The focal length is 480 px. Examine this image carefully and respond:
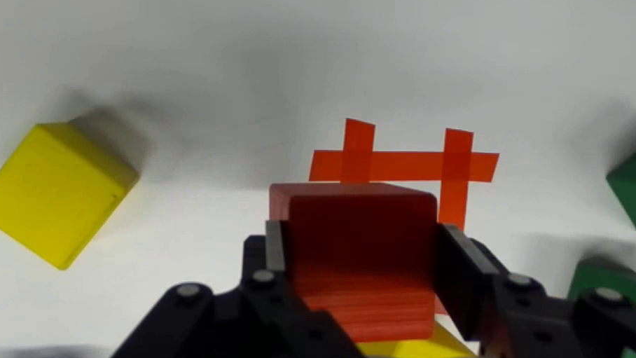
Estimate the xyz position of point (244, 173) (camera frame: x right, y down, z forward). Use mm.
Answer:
(-43, -3, 274)

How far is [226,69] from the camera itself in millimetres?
264

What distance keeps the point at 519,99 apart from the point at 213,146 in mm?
189

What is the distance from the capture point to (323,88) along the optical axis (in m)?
0.279

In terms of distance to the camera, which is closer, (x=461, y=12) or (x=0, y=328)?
(x=0, y=328)

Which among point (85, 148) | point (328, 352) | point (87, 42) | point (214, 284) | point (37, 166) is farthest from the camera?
point (214, 284)

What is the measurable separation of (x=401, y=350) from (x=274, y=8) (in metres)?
0.197

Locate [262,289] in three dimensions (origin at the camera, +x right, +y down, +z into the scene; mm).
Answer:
(-14, 28, 119)

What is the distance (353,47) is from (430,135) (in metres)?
0.071

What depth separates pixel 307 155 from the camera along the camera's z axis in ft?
0.925

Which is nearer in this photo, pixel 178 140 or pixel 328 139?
pixel 178 140

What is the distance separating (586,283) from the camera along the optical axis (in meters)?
0.328

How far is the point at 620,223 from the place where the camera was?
1.124 ft

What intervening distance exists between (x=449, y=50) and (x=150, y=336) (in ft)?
0.831

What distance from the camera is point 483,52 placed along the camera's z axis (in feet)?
0.989

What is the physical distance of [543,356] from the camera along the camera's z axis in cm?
9.2

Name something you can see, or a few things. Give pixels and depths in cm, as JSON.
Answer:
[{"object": "orange cube", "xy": [362, 263], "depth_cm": 16.0}]

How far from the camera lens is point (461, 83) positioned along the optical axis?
0.986ft
